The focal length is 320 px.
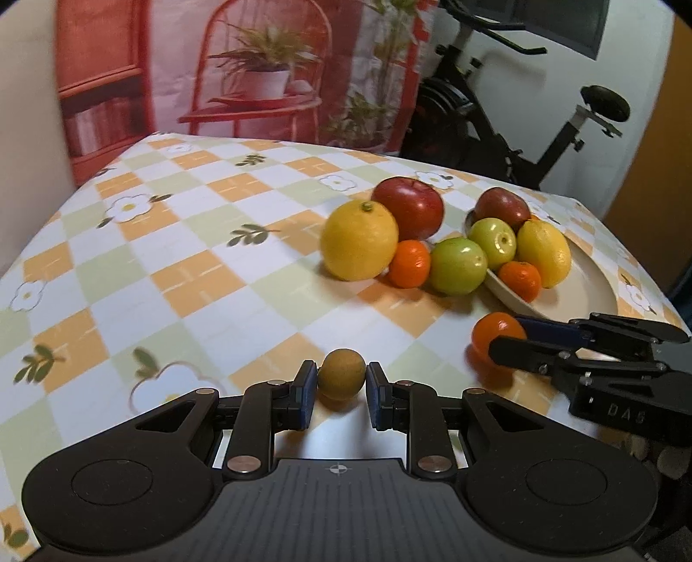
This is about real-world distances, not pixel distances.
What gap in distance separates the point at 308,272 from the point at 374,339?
7.4cm

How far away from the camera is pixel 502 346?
0.173 metres

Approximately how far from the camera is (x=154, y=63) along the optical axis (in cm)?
48.9

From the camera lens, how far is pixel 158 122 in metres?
0.587

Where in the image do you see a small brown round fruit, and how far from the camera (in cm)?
[342,379], 14.5 cm

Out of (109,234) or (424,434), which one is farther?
(109,234)

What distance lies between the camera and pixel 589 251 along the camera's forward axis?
0.384 m

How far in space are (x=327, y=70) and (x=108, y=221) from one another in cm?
85.1

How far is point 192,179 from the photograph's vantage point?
33.3 centimetres

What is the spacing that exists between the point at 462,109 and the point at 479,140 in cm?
15.1

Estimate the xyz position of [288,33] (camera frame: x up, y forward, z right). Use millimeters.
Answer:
(663, 668, -148)

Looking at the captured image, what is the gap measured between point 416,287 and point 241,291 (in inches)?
5.26

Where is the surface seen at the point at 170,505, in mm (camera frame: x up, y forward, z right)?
(-41, 42, -32)

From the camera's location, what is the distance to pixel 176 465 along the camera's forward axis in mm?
52

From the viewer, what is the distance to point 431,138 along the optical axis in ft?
4.285

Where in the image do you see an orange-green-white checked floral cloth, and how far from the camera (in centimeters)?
(181, 277), 21.9 centimeters

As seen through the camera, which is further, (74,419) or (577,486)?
(74,419)

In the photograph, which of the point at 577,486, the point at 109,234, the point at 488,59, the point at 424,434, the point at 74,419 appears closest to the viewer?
the point at 577,486

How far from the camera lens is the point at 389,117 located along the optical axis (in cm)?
116.8
